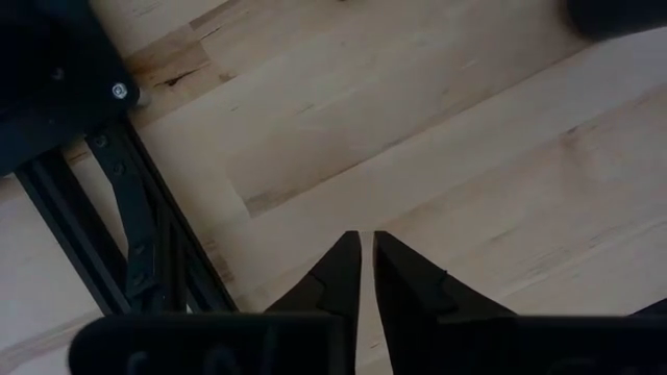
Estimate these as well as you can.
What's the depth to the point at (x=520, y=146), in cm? That's 23.9 cm.
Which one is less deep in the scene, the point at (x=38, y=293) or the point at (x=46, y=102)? The point at (x=46, y=102) is in front.
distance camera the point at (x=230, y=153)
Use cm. The point at (x=230, y=153) sits about 23.9 cm away.
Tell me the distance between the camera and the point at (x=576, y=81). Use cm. Somewhere near 23.4 cm.
